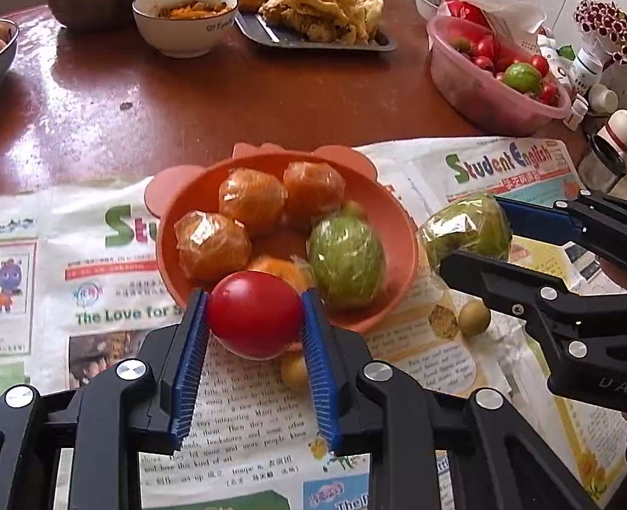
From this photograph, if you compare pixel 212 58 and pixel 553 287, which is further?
pixel 212 58

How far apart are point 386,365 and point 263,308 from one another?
4.1 centimetres

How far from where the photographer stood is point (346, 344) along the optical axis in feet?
0.32

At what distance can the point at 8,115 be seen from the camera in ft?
0.81

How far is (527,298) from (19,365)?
9.78 inches

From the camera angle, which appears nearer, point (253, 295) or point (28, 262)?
point (253, 295)

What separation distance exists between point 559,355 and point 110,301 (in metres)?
0.22

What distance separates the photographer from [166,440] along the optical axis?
67 millimetres

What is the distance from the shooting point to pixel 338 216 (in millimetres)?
218

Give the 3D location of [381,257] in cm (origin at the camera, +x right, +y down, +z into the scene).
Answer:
(3.8, 0.2, 20.7)

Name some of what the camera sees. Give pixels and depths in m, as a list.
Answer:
- red tomato [254, 321]: 0.109 m
- white bowl [186, 22]: 0.288 m
- orange plate [399, 220]: 0.246 m

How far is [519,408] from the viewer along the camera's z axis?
0.710ft

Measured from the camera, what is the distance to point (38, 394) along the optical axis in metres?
0.06

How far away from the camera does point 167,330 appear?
0.314 ft

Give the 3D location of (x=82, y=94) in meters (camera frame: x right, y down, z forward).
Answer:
(-0.216, -0.150, 0.282)

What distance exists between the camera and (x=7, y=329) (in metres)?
0.16

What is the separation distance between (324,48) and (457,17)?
8.80 inches

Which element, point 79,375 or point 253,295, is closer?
point 253,295
